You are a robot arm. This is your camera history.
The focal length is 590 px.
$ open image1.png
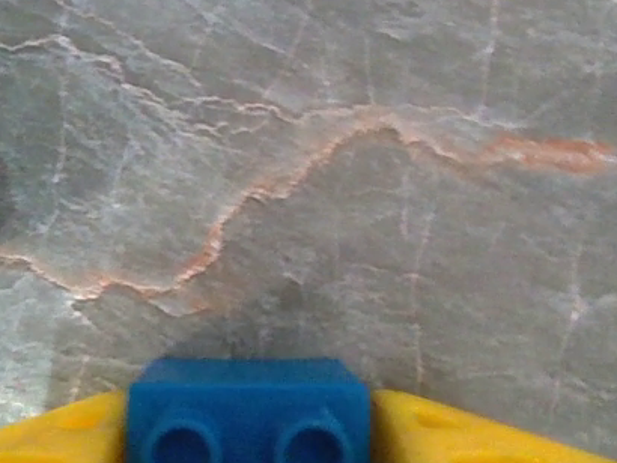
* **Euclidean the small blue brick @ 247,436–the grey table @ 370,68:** 0.062m
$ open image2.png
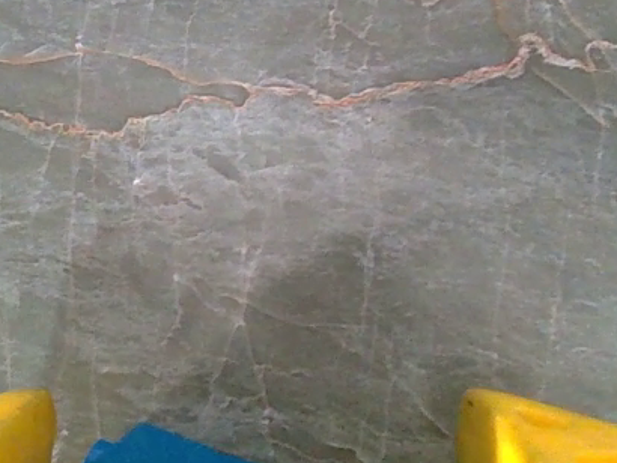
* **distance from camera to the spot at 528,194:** 0.111m
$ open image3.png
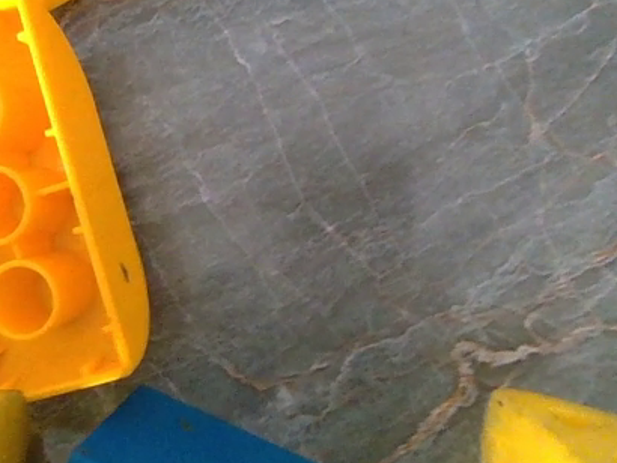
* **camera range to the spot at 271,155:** 0.109m
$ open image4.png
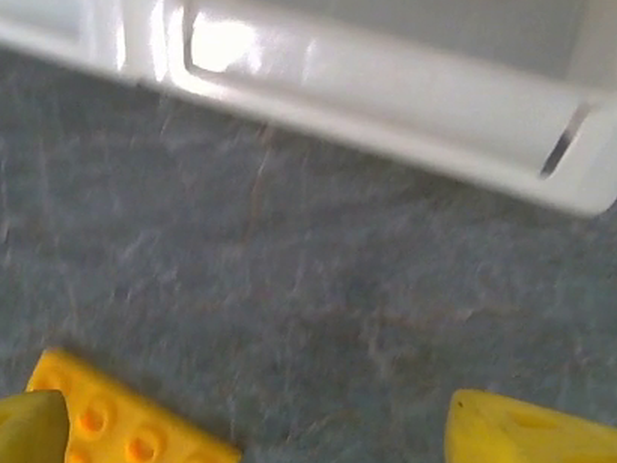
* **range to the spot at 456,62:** 0.127m
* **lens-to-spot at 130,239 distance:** 0.177m
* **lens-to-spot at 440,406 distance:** 0.165m
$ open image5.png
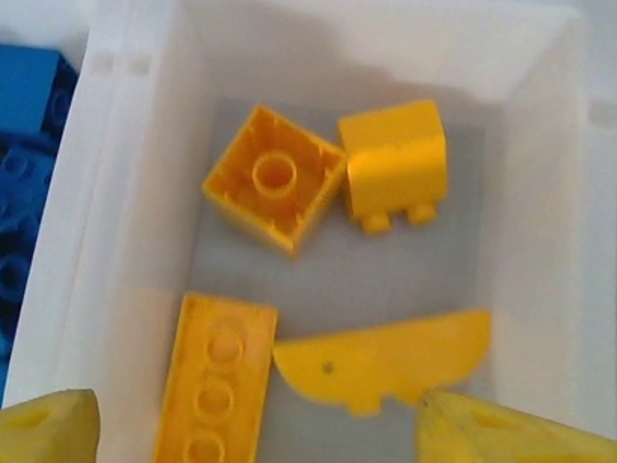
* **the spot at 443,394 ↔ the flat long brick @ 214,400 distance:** 0.114m
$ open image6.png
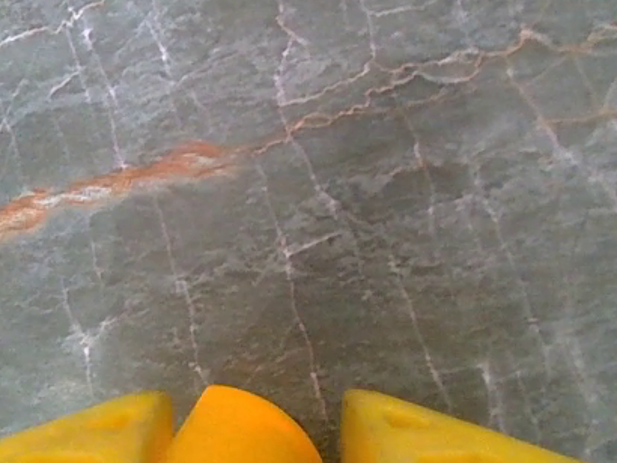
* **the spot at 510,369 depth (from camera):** 0.095m
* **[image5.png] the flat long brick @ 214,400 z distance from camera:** 0.188m
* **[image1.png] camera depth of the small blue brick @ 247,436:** 0.078m
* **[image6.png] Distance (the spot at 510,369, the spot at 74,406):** 0.074m
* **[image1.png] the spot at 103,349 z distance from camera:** 0.093m
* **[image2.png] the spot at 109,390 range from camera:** 0.110m
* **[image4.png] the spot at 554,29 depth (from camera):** 0.171m
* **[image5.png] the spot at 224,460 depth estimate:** 0.185m
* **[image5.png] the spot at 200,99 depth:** 0.187m
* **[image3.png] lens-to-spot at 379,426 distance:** 0.111m
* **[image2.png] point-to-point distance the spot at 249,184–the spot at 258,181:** 0.002m
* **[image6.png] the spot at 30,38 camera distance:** 0.095m
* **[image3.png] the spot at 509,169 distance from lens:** 0.108m
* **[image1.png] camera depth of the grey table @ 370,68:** 0.100m
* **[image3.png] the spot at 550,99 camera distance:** 0.107m
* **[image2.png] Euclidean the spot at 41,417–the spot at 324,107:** 0.073m
